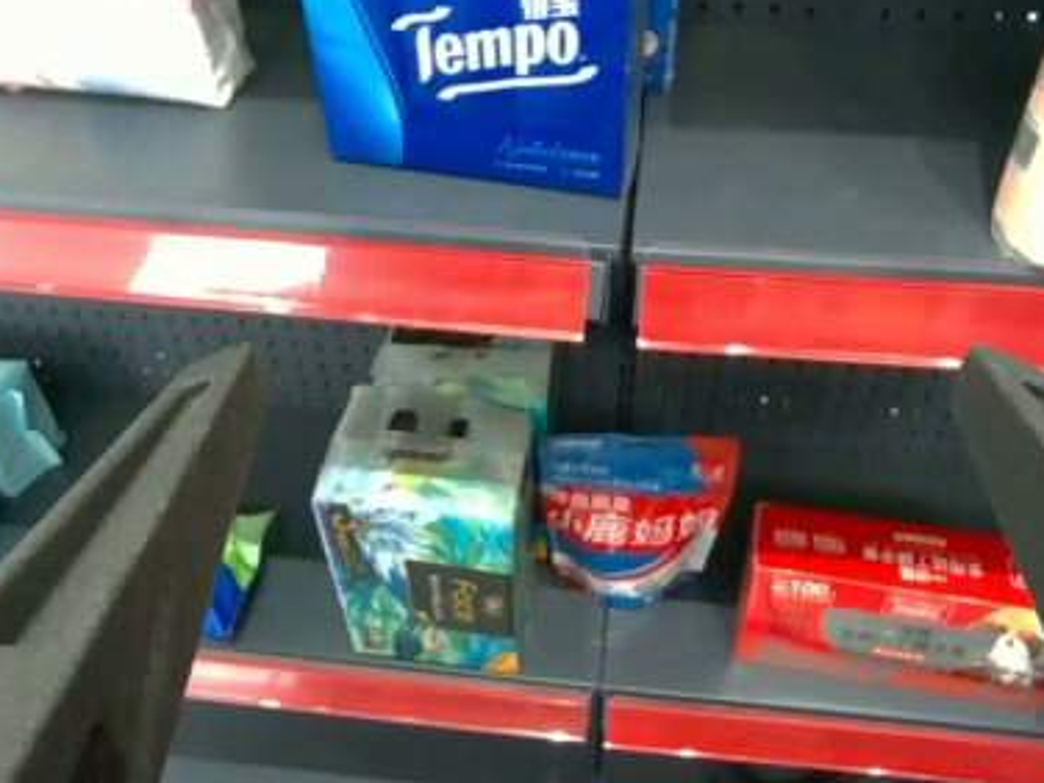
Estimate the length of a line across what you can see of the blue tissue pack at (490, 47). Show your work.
True size: about 16.0 cm
Endpoints: (312, 47), (642, 47)
Size in pixels = 642 - 312 = 330 px
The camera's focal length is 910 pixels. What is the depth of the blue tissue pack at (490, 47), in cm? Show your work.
Distance from the camera = focal length * true size / size in pixels = 910 * 16.0 / 330 = 44.1 cm
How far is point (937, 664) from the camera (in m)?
0.682
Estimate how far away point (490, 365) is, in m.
0.685
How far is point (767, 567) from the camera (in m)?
0.645
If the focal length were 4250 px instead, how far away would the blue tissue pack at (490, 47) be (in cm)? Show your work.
Distance from the camera = focal length * true size / size in pixels = 4250 * 16.0 / 330 = 206.1 cm
